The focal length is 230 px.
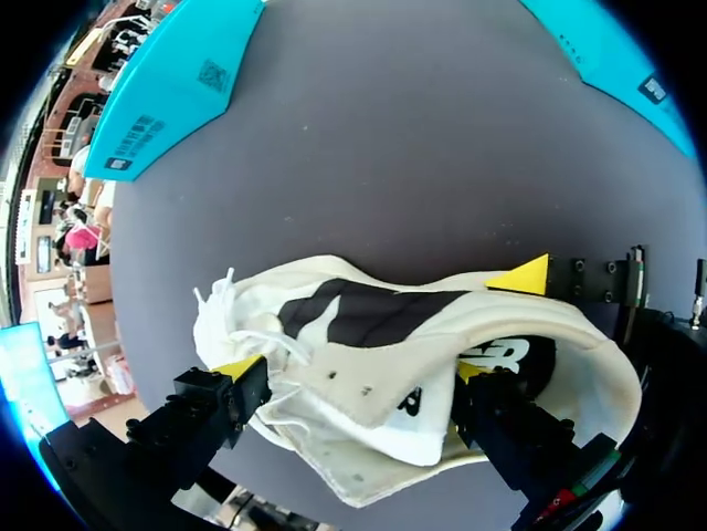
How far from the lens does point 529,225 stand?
12.8cm

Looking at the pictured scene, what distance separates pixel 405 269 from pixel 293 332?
0.089m

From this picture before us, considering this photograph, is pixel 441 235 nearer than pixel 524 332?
No

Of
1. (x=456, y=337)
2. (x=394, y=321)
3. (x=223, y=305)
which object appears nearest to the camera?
(x=456, y=337)

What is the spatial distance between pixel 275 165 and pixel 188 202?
0.144 metres

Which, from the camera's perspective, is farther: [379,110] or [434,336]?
[379,110]

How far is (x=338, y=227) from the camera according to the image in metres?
0.173

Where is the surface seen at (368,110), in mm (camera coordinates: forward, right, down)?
(157, 14, -130)

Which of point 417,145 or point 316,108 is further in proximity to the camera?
point 316,108

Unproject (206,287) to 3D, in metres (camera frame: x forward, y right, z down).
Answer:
(0.227, -0.164, 0.018)

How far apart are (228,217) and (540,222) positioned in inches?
10.78

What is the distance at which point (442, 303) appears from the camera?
0.094 meters

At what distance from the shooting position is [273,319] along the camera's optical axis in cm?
11.9

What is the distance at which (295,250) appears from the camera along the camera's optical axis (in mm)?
186

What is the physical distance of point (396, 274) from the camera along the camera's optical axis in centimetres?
16.2

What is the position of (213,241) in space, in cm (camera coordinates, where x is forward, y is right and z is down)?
(21.8, -14.7, -3.1)

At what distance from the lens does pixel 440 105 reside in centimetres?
13.9

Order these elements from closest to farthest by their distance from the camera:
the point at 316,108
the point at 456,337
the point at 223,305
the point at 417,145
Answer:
the point at 456,337, the point at 223,305, the point at 417,145, the point at 316,108

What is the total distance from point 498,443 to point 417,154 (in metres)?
0.171

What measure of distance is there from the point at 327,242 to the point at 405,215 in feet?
0.203

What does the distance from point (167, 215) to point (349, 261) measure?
284mm

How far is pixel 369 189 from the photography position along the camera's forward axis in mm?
163

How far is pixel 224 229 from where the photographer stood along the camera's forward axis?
0.211 meters
